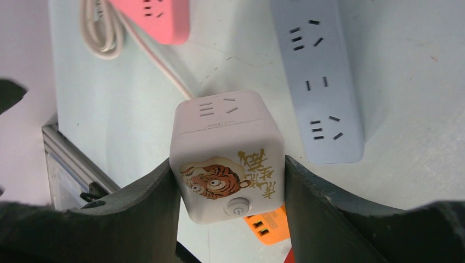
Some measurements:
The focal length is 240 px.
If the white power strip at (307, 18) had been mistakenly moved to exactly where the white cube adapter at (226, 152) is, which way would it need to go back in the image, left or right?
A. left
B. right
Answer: B. right
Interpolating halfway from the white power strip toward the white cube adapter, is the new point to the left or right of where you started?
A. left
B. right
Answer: A. left
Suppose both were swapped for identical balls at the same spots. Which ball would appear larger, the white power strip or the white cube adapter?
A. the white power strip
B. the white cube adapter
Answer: B. the white cube adapter
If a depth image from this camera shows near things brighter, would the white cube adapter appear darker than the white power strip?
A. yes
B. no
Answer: B. no
